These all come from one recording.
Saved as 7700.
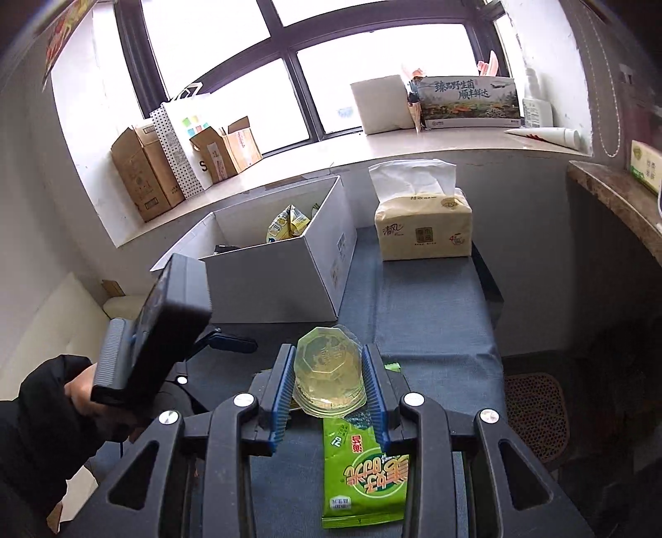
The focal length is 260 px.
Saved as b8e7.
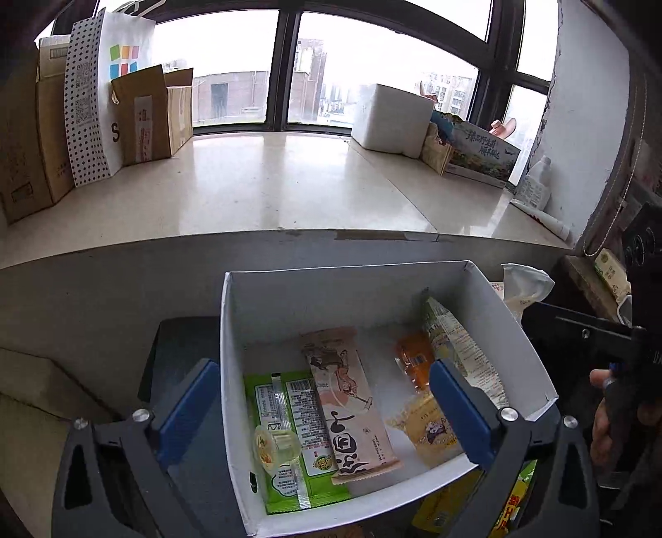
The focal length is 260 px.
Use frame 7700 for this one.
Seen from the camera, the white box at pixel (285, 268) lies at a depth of 27.1cm.
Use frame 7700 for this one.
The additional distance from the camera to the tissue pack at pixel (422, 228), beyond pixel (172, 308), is 20.3cm.
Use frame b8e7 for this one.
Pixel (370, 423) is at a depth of 22.3cm.
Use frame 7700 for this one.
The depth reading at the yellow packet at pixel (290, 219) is 34.4cm.
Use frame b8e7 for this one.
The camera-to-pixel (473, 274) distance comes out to 28.3cm.
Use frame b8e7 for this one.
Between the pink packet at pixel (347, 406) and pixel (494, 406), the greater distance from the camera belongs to the pink packet at pixel (347, 406).
